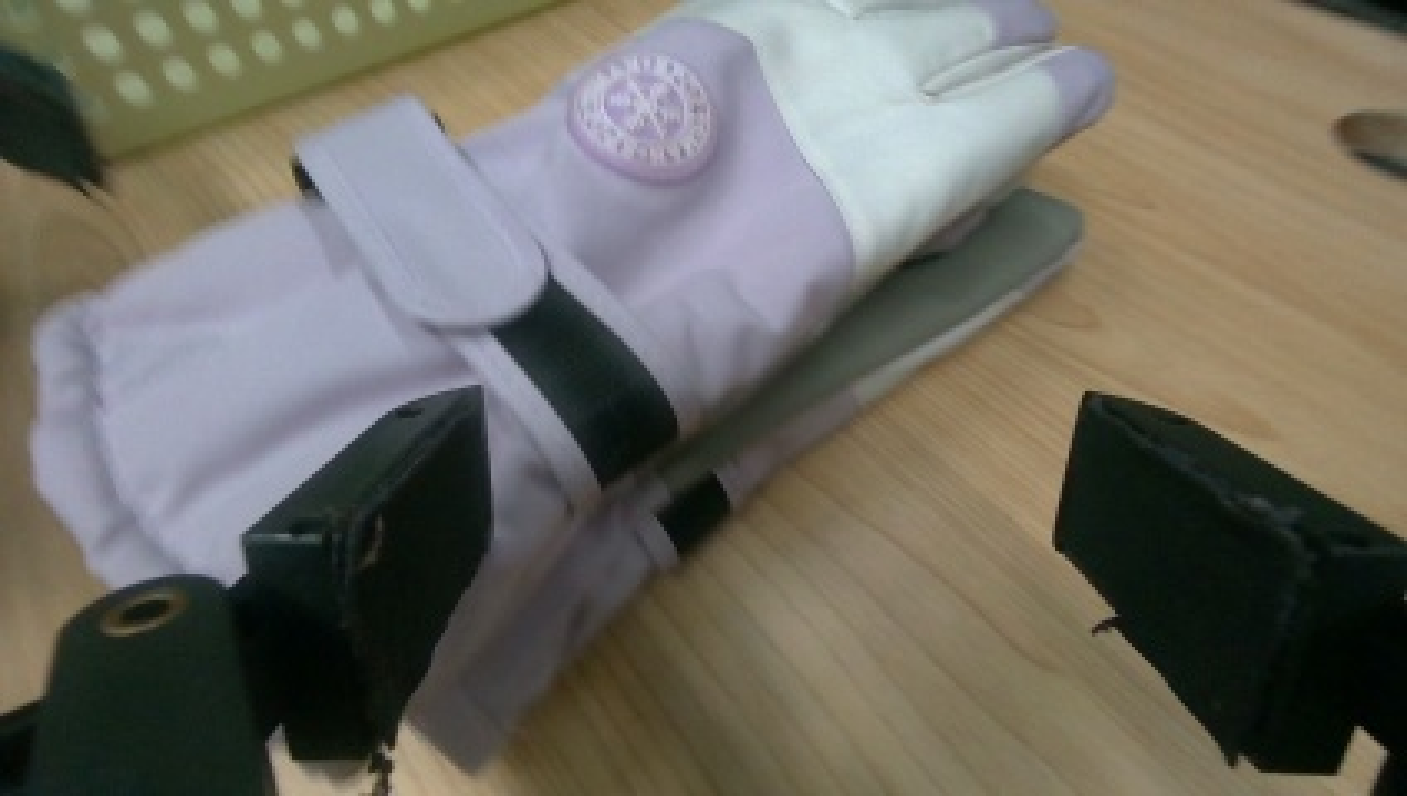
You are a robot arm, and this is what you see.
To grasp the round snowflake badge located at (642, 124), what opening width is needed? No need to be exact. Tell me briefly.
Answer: The round snowflake badge located at (642, 124) is approximately 3 cm in width.
